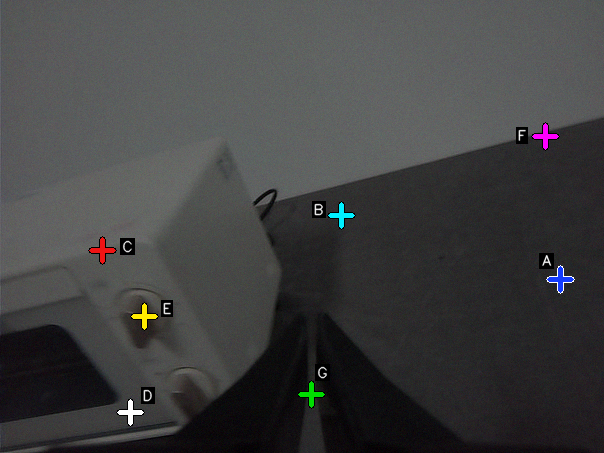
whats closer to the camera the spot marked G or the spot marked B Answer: spot marked G
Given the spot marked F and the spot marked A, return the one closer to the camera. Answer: spot marked A
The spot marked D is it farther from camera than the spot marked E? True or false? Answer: True.
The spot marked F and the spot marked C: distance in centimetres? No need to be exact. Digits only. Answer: 68
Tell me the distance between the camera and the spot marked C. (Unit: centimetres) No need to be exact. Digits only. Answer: 27
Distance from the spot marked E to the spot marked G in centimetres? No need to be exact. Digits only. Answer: 17
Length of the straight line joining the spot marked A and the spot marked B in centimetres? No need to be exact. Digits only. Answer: 32
